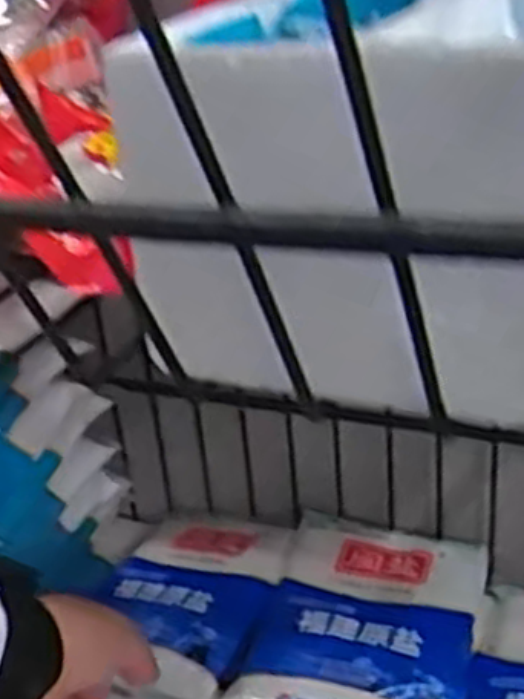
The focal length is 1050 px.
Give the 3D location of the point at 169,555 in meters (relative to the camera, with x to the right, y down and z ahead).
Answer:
(-0.056, 0.123, 0.622)

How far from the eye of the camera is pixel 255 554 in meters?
0.603

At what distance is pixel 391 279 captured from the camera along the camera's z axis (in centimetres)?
18.5

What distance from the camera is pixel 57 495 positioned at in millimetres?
575

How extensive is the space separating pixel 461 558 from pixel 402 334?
0.404 metres

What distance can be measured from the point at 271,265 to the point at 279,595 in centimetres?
40.4

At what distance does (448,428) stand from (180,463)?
18.5cm

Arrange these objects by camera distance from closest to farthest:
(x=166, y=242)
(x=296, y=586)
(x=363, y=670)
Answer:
(x=166, y=242) < (x=363, y=670) < (x=296, y=586)

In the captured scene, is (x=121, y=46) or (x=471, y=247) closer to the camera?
(x=471, y=247)

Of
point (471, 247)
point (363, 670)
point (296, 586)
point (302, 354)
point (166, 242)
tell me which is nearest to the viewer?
point (471, 247)

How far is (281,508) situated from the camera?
0.654 m

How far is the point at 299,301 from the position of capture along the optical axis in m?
0.203

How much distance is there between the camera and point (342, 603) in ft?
1.811

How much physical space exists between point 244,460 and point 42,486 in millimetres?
146

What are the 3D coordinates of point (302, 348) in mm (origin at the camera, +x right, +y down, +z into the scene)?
(8, 0, 220)

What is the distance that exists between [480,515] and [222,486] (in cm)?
16.5

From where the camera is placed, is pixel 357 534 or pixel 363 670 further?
pixel 357 534

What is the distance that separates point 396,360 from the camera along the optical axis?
213 mm

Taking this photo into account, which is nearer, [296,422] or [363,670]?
[363,670]

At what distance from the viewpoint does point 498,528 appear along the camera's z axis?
0.589 meters

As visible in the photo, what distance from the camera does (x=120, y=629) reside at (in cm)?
44.4

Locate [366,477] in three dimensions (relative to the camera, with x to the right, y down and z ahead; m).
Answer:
(0.062, 0.075, 0.616)

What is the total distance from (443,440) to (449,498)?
0.142ft
